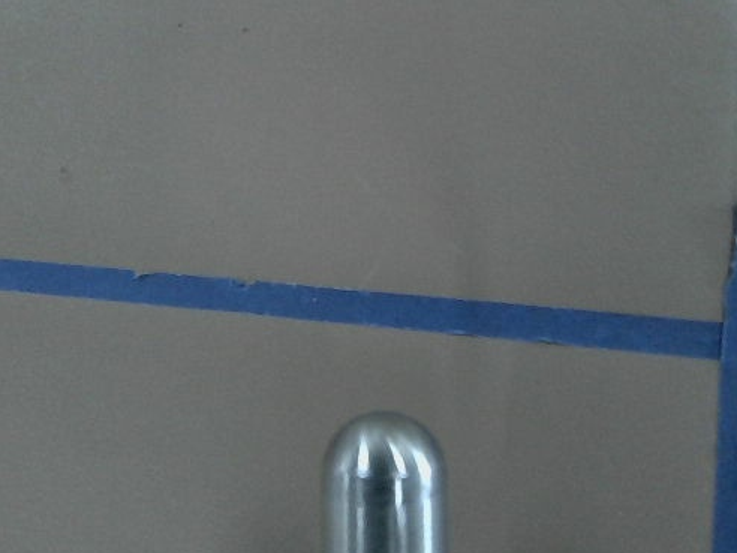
- What's the distance from my viewpoint to the surface at (262, 532)?
A: 2.9 inches B: 7.6 inches C: 4.7 inches
- B
- What depth would a depth sensor at the camera report for the surface at (298, 138)?
A: 4.4 inches B: 8.0 inches
- B
- what is distance of the surface at (375, 80) to the camera
A: 8.0 inches B: 12.7 inches C: 5.1 inches
- A
- Compute the depth of the surface at (26, 391) in camera coordinates.
A: 13.6 inches B: 8.0 inches
- B
